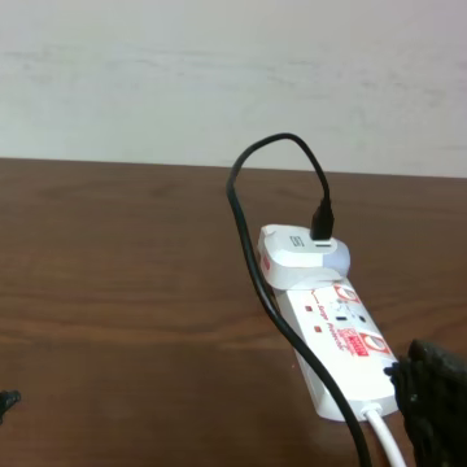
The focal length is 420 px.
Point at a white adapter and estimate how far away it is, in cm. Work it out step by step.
Pixel: (304, 265)
Edge pixels: (289, 226), (376, 412)
Apparent span = sqrt((376 - 289)^2 + (412 - 226)^2) = 205 px
Actual span ≈ 15.2 cm
Distance from the camera = focal length * actual span / apparent span = 420 * 15.2 / 205 = 31.1 cm
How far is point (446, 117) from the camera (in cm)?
60.3
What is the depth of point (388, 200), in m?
0.563
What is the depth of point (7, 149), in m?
0.598
